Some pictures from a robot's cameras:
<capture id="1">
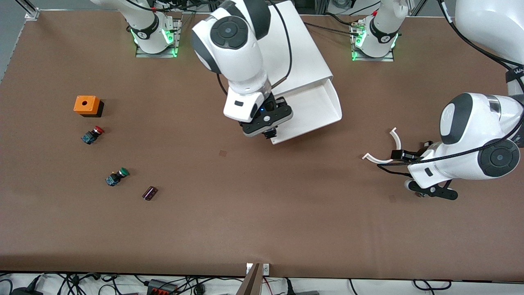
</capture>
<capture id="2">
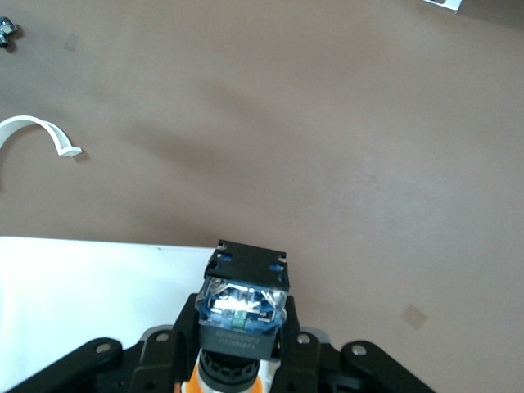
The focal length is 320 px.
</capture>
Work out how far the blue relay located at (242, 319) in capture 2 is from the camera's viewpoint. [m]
About 0.128 m
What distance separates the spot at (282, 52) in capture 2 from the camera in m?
About 0.482 m
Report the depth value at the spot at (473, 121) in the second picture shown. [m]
About 0.434 m
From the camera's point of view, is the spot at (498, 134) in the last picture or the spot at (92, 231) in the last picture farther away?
The spot at (92, 231) in the last picture
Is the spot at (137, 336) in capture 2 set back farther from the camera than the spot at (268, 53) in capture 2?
Nope
